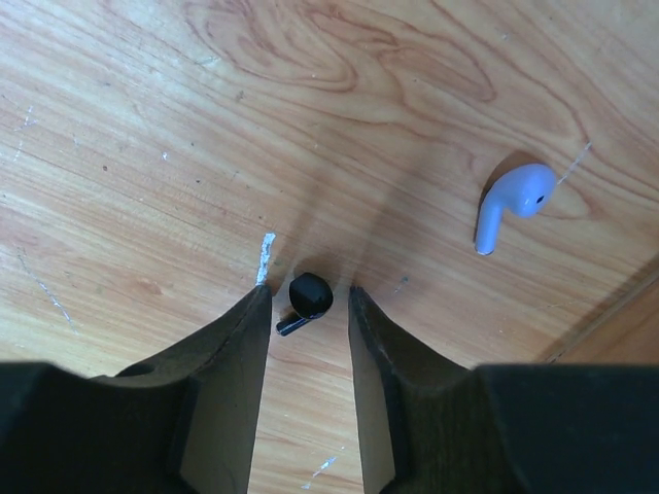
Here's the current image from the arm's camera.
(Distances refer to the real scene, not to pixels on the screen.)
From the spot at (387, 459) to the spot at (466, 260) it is 9 cm.
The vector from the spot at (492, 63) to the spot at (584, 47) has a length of 2 cm.
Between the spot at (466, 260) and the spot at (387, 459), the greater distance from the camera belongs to the spot at (466, 260).
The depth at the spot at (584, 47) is 10 cm.
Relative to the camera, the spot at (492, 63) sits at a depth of 10 cm.
